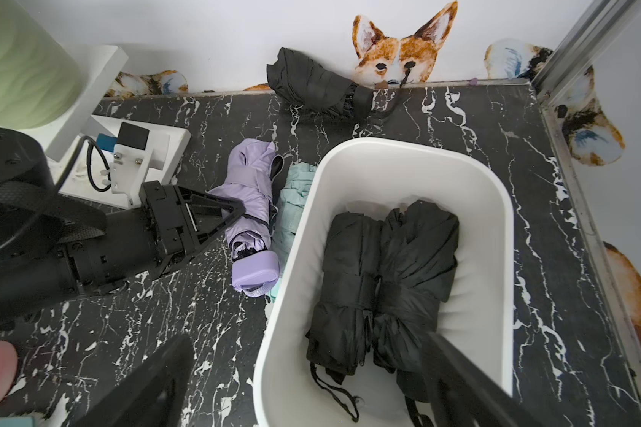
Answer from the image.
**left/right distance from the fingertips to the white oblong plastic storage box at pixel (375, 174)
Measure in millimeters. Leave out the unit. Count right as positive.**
72

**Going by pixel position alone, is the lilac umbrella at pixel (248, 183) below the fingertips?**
no

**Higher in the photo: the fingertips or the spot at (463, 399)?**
the fingertips

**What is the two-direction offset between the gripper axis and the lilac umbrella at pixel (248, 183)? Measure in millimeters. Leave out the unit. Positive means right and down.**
(-77, 37)

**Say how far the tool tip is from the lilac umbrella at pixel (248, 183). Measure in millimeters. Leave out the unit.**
251

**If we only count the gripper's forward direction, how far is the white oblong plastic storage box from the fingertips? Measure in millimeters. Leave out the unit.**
200

